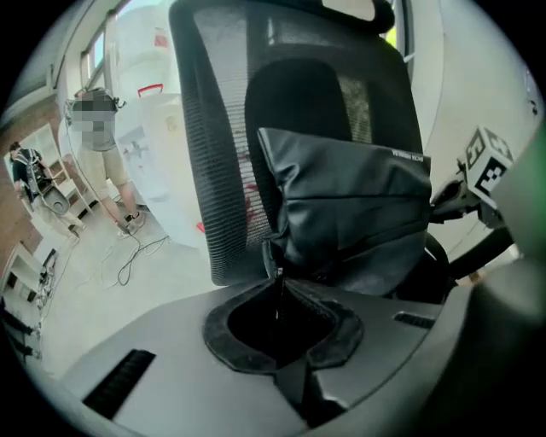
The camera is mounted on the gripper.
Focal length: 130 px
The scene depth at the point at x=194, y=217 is 23 inches.
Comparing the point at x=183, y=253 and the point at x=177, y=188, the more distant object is the point at x=183, y=253.
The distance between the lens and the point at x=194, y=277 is 24 inches.
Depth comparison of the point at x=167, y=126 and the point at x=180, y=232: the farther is the point at x=180, y=232.
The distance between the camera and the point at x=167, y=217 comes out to 22 inches.
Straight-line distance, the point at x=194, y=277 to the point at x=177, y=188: 19 inches.
